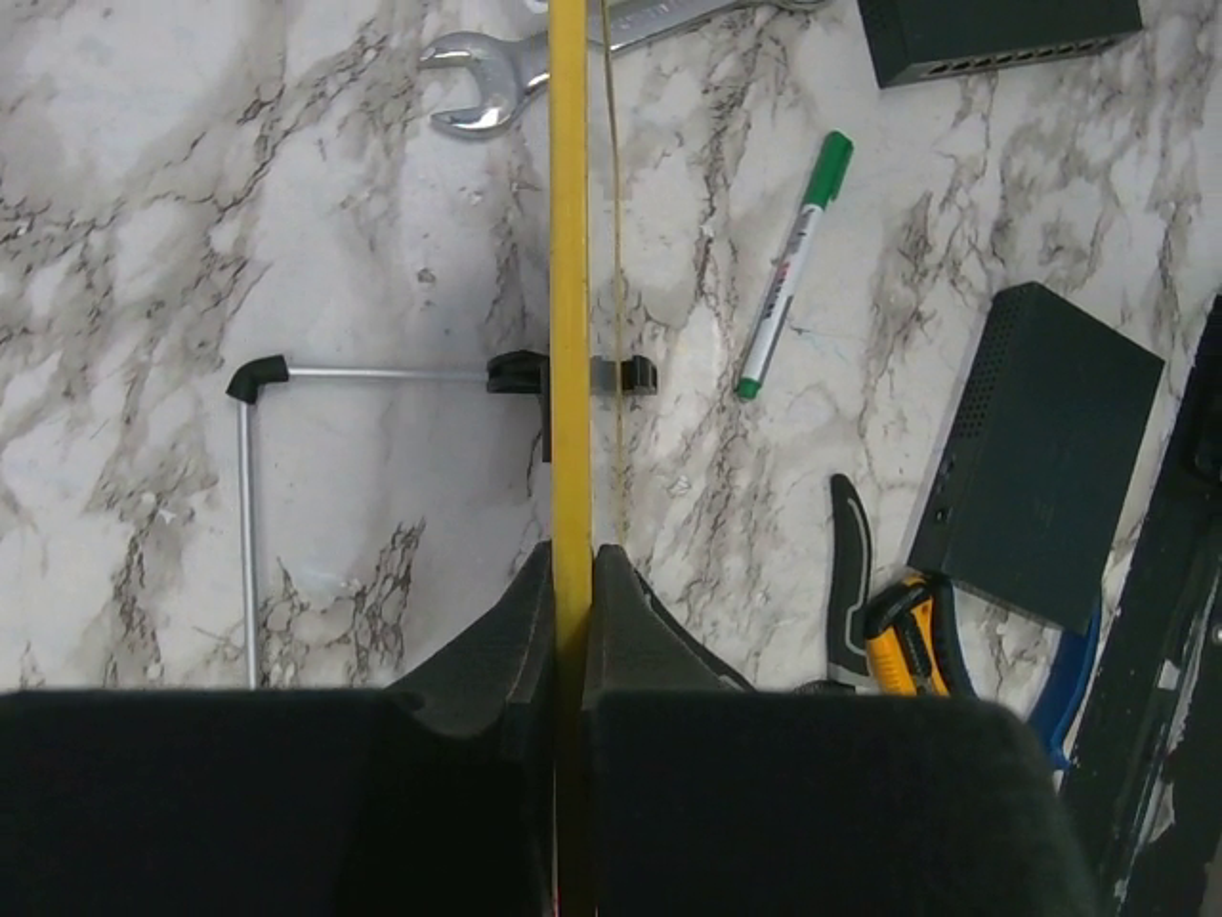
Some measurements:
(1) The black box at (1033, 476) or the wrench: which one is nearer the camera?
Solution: wrench
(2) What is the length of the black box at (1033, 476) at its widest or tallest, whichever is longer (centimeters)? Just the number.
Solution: 15.7
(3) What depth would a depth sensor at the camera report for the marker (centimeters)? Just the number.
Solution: 36.3
